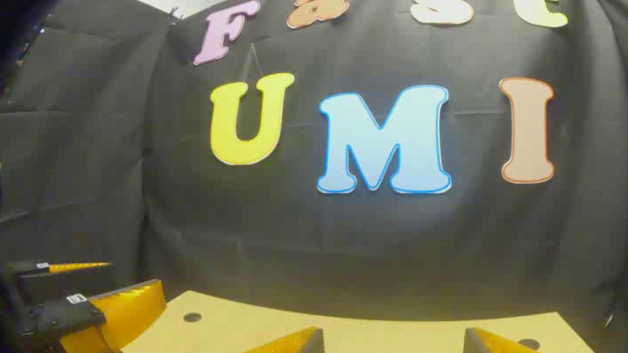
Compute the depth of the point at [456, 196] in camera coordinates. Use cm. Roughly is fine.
63 cm.

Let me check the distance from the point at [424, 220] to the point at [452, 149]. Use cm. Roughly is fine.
21 cm

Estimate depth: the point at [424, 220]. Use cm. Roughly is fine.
It's 65 cm away.

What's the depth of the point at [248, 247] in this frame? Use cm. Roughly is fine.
Estimated at 86 cm.

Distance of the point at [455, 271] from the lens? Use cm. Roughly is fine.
61 cm.

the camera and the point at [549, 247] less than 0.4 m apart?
No

